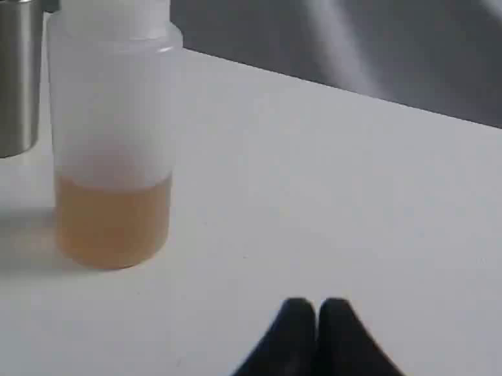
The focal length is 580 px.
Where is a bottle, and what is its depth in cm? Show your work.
Location: (112, 139)
Endpoints: (52, 134), (173, 134)
Span in the image = 173 − 52 = 121 px
Actual span ≈ 6.6 cm
Depth = focal length × actual span ÷ span in the image = 580 × 6.6 ÷ 121 = 31.6 cm
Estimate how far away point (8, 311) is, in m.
0.327
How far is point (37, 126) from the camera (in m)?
0.466
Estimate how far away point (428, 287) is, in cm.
43.3
